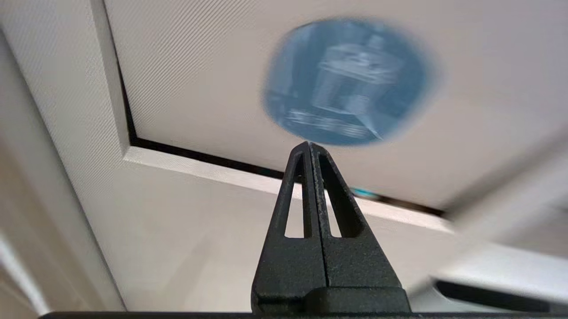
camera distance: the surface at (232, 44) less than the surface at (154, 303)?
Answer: Yes
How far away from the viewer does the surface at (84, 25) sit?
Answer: 5.4in
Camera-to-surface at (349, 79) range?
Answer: 6.7in
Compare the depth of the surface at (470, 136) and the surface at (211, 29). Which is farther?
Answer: The surface at (470, 136)
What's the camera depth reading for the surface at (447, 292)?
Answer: 19.3in
